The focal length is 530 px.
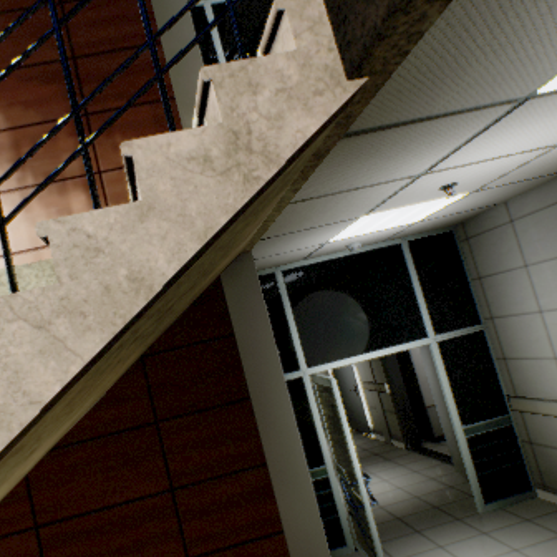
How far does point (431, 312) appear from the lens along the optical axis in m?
6.68

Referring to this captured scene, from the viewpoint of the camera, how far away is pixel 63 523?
11.9 feet

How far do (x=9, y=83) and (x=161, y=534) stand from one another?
3699 millimetres

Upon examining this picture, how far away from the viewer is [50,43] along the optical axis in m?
4.16

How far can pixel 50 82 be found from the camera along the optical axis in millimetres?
4110

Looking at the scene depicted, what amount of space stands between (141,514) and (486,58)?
3.53 metres

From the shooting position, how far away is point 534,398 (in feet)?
20.3

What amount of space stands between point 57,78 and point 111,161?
0.83 meters

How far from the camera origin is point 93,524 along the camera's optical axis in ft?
12.1

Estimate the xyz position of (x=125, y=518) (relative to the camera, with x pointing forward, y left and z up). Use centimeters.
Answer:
(374, 113, -176)

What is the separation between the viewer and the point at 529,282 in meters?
5.90

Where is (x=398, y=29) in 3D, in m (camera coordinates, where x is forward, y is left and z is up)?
(1.40, -0.29, 0.63)

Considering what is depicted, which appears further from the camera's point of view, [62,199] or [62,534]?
[62,199]

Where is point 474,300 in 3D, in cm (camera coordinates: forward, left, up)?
(681, -231, -28)

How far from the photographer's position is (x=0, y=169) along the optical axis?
12.8 ft

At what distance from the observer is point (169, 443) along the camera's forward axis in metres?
3.89

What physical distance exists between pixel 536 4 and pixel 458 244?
5.37 meters

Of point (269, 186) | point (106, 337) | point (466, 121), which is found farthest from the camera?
point (466, 121)

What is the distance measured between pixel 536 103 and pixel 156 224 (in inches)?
83.0

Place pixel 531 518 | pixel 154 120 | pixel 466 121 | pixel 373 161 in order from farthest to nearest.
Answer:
pixel 531 518, pixel 154 120, pixel 373 161, pixel 466 121

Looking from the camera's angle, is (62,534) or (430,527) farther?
(430,527)

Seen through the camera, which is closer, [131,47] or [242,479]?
[242,479]

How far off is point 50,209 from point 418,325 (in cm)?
447
